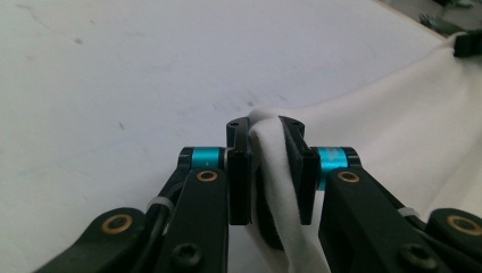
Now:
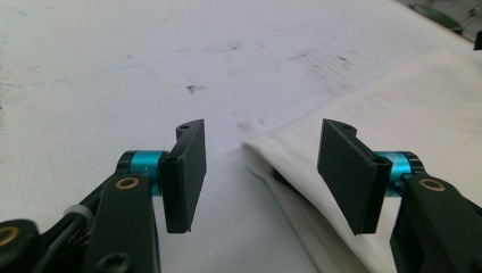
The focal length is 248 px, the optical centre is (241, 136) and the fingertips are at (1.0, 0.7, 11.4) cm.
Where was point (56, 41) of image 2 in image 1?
[32, 107]
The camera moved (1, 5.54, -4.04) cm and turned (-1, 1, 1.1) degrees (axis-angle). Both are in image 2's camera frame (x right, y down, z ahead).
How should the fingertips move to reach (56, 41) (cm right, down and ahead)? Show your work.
In image 1: (32, 107)
Lens distortion: small
Corrected for the turn = (32, 107) rotated by (1, -1, -1.1) degrees = (23, 106)
Disparity in y = 106 - 41 = 65 px
Pixels from centre = 106 - 136 = -30 px
Depth = (focal length · move down - pixels from centre · move ahead) / disparity = (248 · 5.54 - (-30) · (-4.04)) / 65 = (1373.92 - 121.2) / 65 = 1252.72 / 65 = 19.3 cm
Right of the camera ≈ -14.6 cm
Down from the camera ≈ -7.5 cm
From the fingertips = (right, down, depth) - fingertips = (-14.6, -7.5, 19.3) - (1.0, 0.7, 11.4) = (-15.6, -8.2, 7.9) cm
Is that point where the fingertips would close? no
